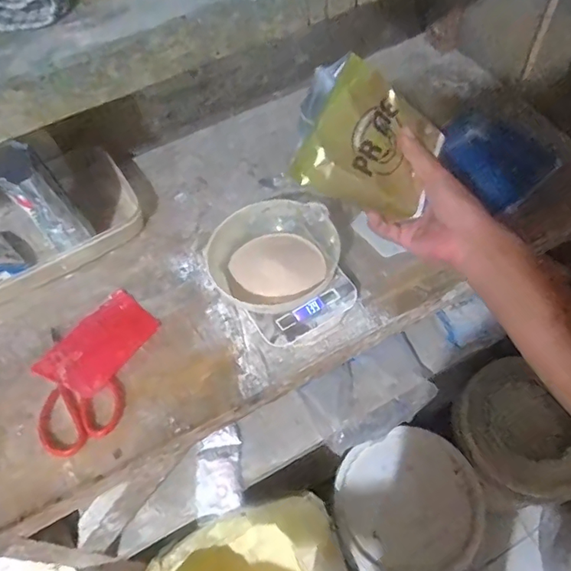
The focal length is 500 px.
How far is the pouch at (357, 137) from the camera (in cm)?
50.0
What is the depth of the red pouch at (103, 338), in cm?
66.5
